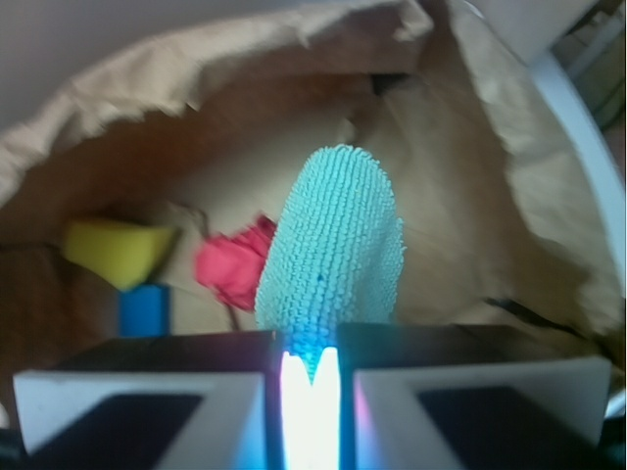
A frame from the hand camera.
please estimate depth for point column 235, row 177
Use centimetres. It's about 23.1cm away.
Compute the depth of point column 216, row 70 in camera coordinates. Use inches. About 4.6in from the camera.
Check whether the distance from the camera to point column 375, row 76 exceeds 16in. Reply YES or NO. NO
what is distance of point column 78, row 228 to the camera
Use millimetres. 201mm or so.
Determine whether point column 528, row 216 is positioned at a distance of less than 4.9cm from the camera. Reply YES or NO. NO
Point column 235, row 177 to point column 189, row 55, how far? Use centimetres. Best guess: 11.8cm.
